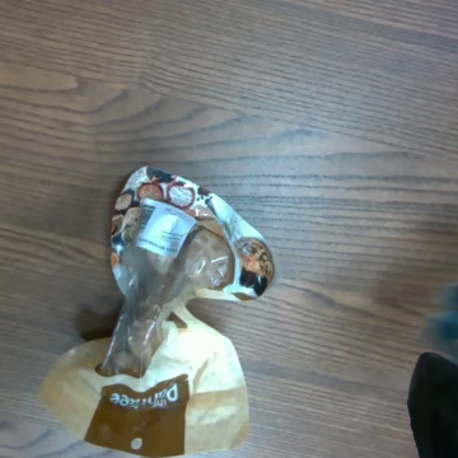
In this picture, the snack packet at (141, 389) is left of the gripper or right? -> Left.
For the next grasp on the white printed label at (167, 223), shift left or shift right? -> Left.
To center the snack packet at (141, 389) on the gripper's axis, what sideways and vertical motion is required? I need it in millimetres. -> Left by 30 millimetres; down by 155 millimetres.
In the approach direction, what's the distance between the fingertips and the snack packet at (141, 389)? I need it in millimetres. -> 139 millimetres.
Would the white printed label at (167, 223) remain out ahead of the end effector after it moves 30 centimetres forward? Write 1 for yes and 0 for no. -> 0
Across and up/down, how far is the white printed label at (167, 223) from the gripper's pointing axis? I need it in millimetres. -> Left by 12 millimetres; down by 51 millimetres.
